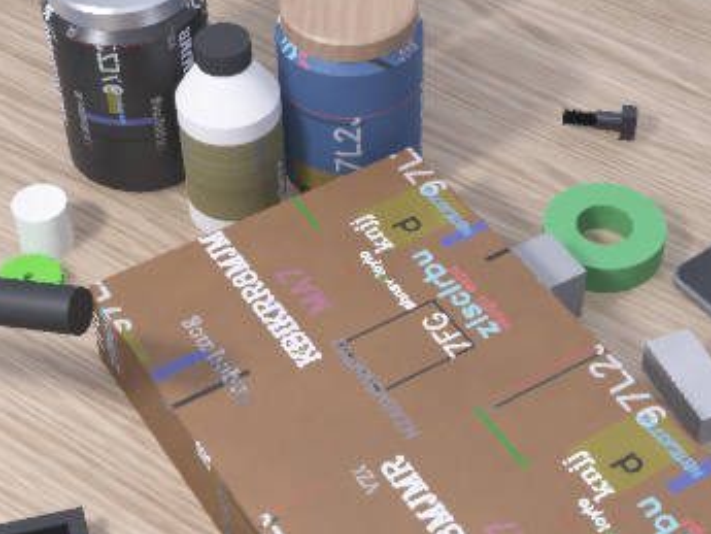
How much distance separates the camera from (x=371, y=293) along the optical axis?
84.4cm

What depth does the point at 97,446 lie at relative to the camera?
2.796ft

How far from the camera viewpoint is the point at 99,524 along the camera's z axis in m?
0.818

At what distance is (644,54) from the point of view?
1063 mm

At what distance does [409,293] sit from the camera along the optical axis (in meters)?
0.843

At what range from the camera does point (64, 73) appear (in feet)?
3.052

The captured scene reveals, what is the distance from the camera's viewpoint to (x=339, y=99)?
903mm

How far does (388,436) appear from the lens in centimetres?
78.0
